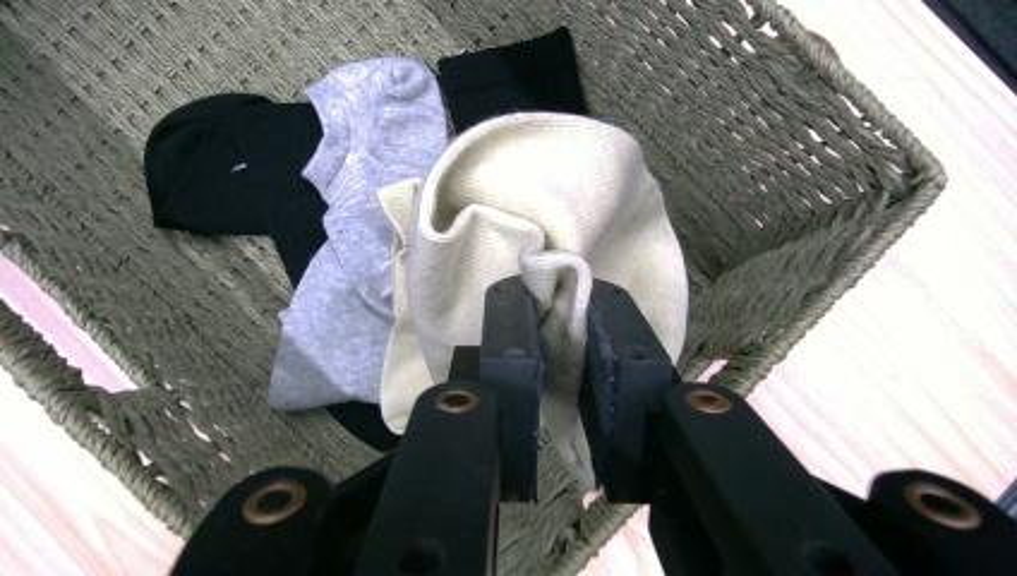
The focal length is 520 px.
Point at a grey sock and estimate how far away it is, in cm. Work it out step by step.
Pixel: (375, 102)
Edges: (341, 399), (385, 59)
Size in pixels = √((385 − 341)² + (399 − 59)²) = 343 px
Actual size ≈ 17.3 cm
Depth = focal length × actual size / size in pixels = 520 × 17.3 / 343 = 26.2 cm
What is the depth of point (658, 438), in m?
0.08
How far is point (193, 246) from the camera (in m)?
0.28
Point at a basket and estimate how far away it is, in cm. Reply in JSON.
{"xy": [792, 171], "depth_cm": 22.4}
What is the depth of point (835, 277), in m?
0.17
